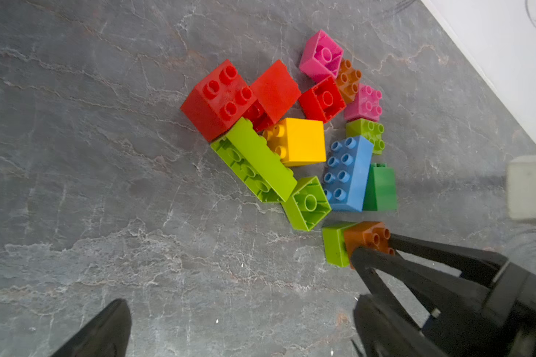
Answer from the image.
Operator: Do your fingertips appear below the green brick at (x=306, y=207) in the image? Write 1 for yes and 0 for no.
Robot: 1.
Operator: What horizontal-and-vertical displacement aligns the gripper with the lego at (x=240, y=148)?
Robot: Right 0.1 cm, up 2.6 cm.
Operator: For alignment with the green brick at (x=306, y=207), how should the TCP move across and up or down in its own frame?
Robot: Right 5.4 cm, down 2.7 cm.
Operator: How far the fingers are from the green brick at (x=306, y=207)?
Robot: 12.0 cm.
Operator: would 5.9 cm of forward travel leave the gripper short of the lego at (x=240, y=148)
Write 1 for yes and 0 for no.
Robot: 1
